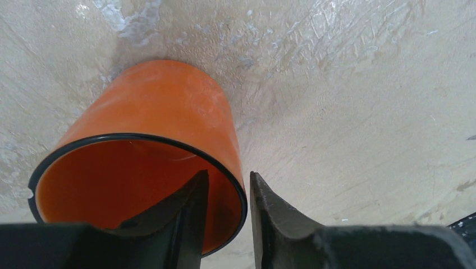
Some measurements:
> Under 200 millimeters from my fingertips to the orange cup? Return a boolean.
True
